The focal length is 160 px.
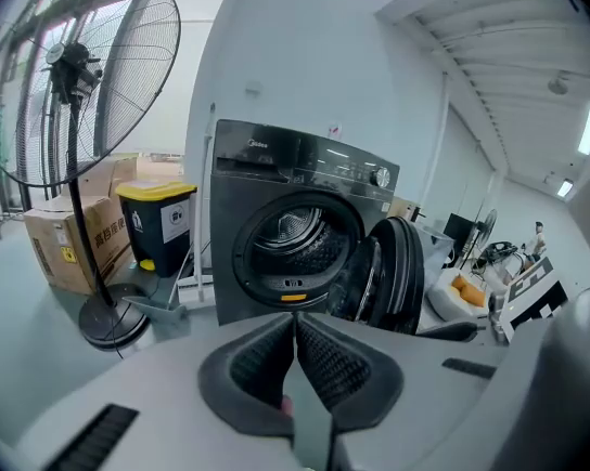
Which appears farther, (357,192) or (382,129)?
(382,129)

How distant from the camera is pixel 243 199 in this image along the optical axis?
0.415 m

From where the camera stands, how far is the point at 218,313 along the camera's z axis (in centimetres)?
59.3

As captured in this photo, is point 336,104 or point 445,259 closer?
point 336,104

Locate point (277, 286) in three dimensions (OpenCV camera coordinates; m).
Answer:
(-0.070, 0.202, 0.633)

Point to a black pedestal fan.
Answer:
(78, 76)

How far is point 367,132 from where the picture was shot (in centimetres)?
118.3

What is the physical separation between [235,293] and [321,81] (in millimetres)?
1437

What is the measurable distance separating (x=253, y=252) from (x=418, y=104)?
81.82 inches

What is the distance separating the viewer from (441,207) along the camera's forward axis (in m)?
2.173

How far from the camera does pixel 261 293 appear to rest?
1.986 ft

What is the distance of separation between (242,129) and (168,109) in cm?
133.8

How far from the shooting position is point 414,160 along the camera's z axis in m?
1.448

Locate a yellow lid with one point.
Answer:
[154, 191]

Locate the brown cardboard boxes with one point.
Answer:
[74,245]

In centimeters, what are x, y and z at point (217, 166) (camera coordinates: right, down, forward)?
(-19.2, -17.2, 36.6)

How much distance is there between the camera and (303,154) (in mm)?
396

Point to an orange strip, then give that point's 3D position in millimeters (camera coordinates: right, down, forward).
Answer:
(293, 298), at (-6, 255, 642)

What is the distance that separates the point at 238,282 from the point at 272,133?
0.473 metres

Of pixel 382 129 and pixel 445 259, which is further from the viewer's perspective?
pixel 445 259

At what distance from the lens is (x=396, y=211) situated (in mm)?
1615
